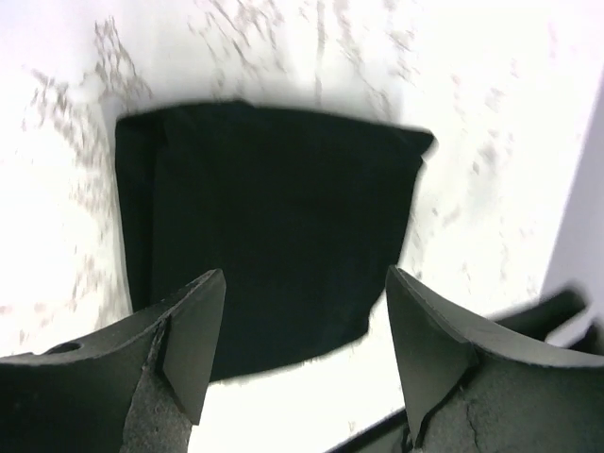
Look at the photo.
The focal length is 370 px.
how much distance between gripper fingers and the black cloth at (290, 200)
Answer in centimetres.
About 15.2 cm
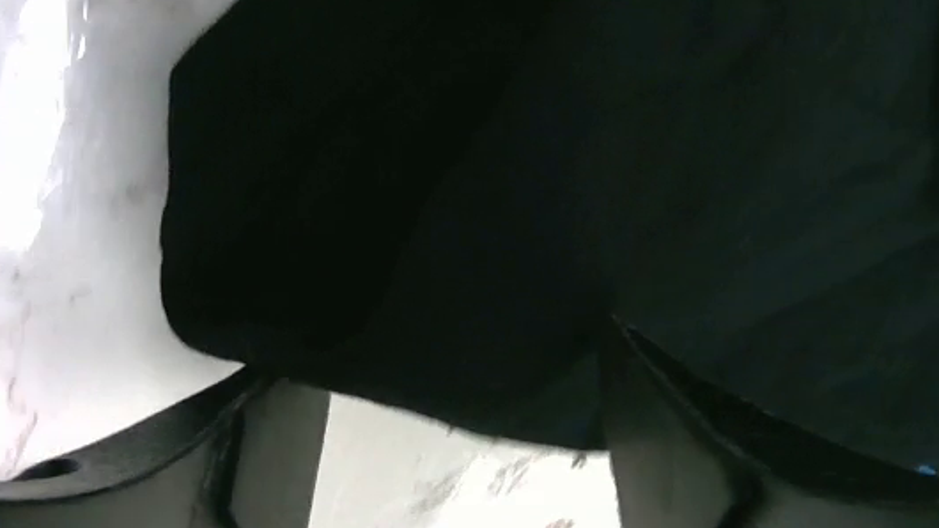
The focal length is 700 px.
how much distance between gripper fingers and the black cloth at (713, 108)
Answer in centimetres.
About 7.3 cm
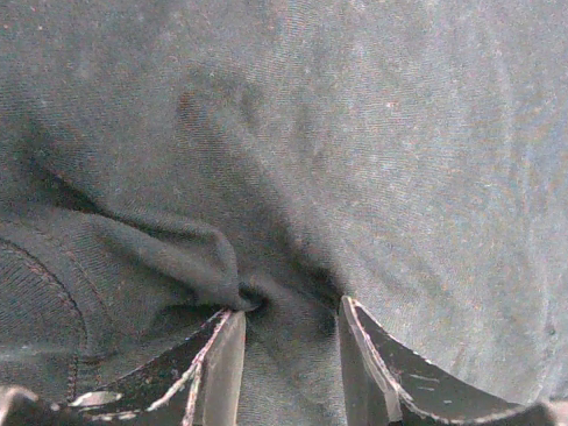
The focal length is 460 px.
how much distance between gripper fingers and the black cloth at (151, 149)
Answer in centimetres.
About 6.5 cm
